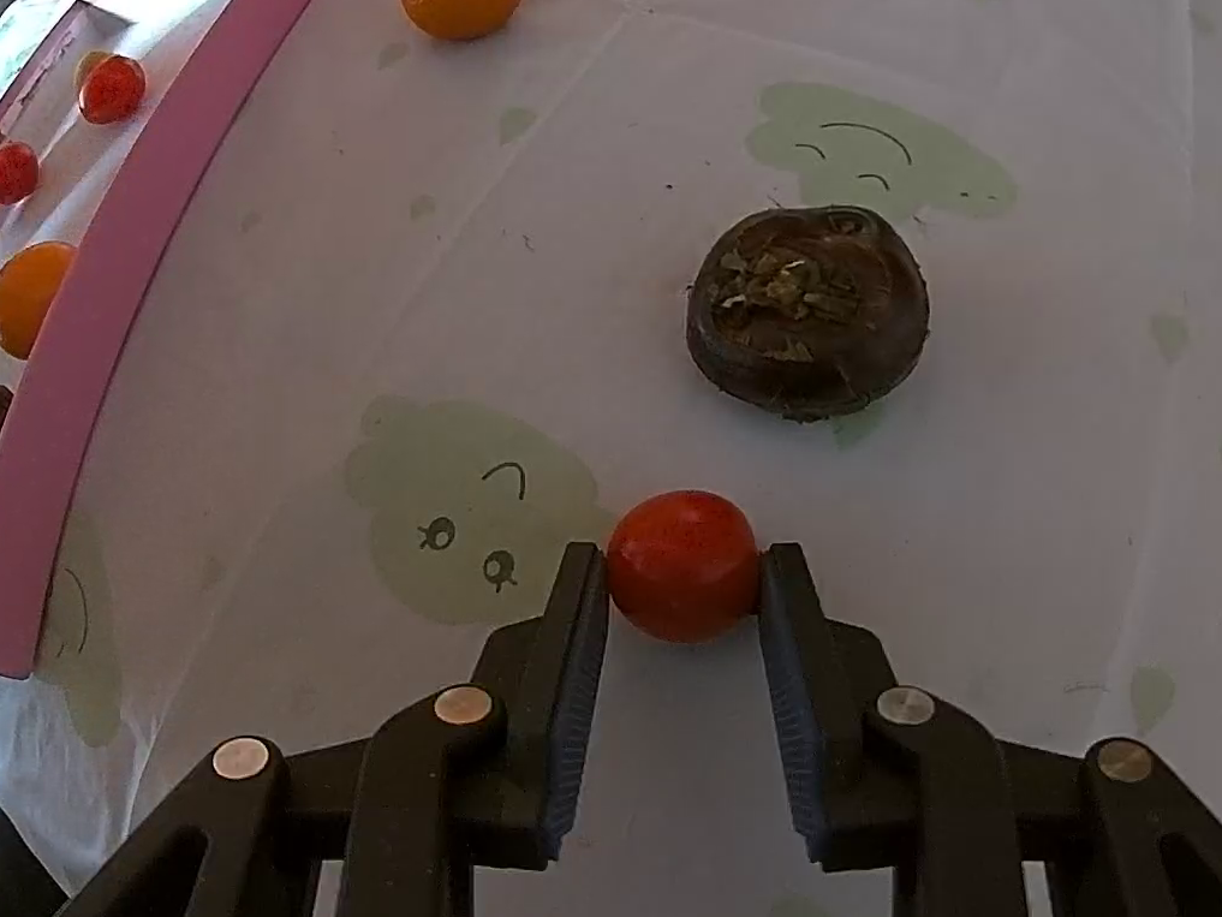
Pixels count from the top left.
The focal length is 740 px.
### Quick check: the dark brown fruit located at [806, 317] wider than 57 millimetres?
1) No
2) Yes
1)

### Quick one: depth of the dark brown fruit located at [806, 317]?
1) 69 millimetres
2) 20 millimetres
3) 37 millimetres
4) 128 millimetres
4)

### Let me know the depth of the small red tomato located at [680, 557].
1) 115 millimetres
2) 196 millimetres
1)

